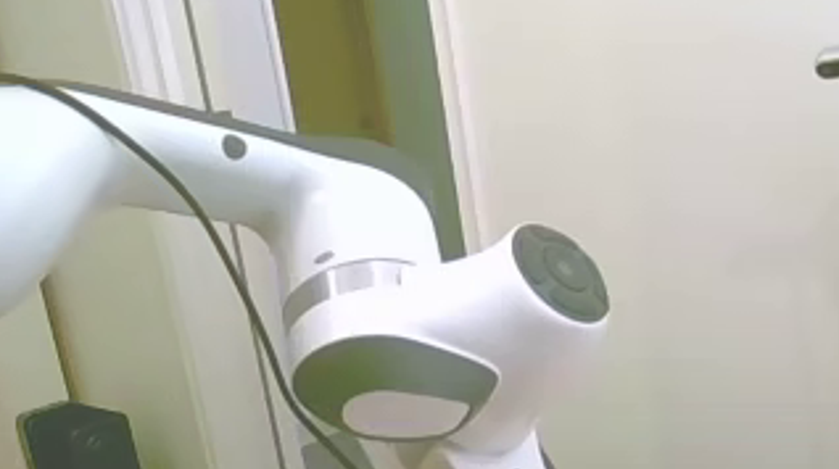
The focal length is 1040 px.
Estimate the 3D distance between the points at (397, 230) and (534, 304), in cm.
9.1
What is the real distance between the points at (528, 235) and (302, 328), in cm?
13.3
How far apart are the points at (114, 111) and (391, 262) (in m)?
0.154
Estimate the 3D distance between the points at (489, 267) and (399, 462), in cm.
21.2
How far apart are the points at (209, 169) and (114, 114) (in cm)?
6.0
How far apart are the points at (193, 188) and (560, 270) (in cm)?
20.2
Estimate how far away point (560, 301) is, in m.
0.560
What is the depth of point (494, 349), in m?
0.566
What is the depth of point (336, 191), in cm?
58.6
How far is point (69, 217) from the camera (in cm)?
45.9
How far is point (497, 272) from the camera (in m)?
0.559
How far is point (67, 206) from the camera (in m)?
0.454
